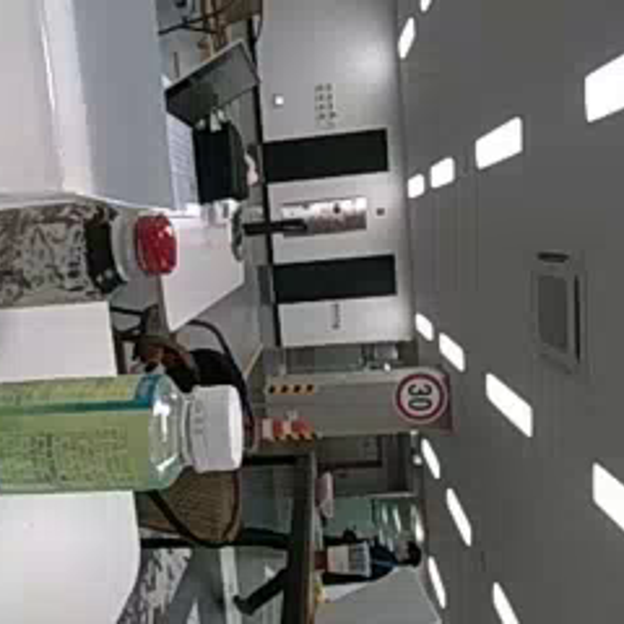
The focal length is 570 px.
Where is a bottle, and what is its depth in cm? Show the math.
Pixel: (105, 435)
Opposite edges: (50, 380), (53, 492)
Size in pixels = √((53 - 50)² + (492 - 380)²) = 112 px
Physical size ≈ 5.2 cm
Depth = focal length × physical size / size in pixels = 570 × 5.2 / 112 = 26.5 cm
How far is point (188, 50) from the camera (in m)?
4.74
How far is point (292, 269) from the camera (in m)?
7.06
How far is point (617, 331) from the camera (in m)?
3.12
